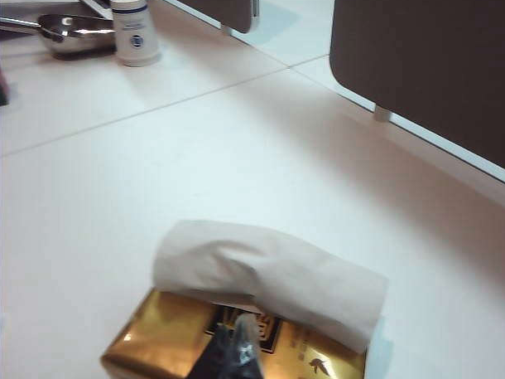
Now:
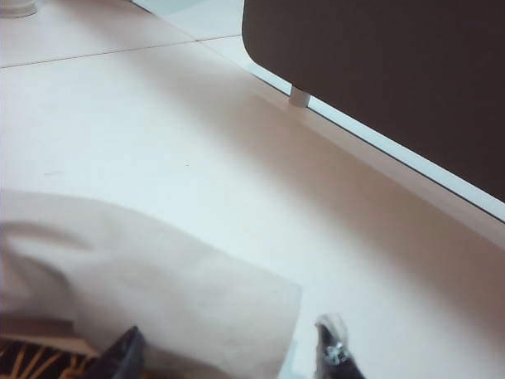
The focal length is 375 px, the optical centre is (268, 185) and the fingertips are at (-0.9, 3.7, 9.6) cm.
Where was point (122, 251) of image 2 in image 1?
[282, 257]
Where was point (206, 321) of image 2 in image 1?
[331, 296]
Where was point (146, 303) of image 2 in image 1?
[298, 285]
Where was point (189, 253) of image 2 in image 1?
[319, 257]
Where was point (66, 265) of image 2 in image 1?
[254, 264]
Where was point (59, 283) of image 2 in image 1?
[250, 274]
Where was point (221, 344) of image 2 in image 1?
[340, 309]
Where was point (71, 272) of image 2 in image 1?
[258, 268]
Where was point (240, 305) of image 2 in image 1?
[350, 288]
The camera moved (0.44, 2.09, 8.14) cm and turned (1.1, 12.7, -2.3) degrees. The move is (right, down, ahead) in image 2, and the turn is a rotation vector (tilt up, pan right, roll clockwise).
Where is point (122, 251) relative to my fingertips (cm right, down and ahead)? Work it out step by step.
Same point in image 1: (282, 257)
Lens distortion: small
Without the rotation = (282, 257) rotated by (-1.1, -12.7, 2.3) degrees = (195, 265)
Disparity in x = 195 - 122 = 73 px
Pixels from centre = 195 - 268 = -73 px
Depth = (focal length * move right - pixels from centre * move ahead) / disparity = (375 * 0.44 - (-73) * 8.14) / 73 = (165 - (-594.22)) / 73 = 759.22 / 73 = 10.4 cm
Right of the camera = (x - centre x) * depth / focal length = (122 - 268) * 10.4 / 375 = -4.0 cm
Down from the camera = (y - centre y) * depth / focal length = (251 - 185) * 10.4 / 375 = 1.8 cm
From the fingertips = (right, down, depth) - fingertips = (-4.0, 1.8, 10.4) - (-0.9, 3.7, 9.6) = (-3.1, -1.9, 0.8) cm
Between the fingers? no
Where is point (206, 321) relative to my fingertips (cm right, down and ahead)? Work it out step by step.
Same point in image 1: (331, 296)
Lens distortion: small
Without the rotation = (331, 296) rotated by (-1.1, -12.7, 2.3) degrees = (243, 303)
Disparity in x = 243 - 206 = 37 px
Pixels from centre = 243 - 268 = -25 px
Depth = (focal length * move right - pixels from centre * move ahead) / disparity = (375 * 0.44 - (-25) * 8.14) / 37 = (165 - (-203.5)) / 37 = 368.5 / 37 = 10.0 cm
Right of the camera = (x - centre x) * depth / focal length = (206 - 268) * 10.0 / 375 = -1.7 cm
Down from the camera = (y - centre y) * depth / focal length = (321 - 185) * 10.0 / 375 = 3.6 cm
From the fingertips = (right, down, depth) - fingertips = (-1.7, 3.6, 10.0) - (-0.9, 3.7, 9.6) = (-0.8, -0.1, 0.4) cm
Between the fingers? yes
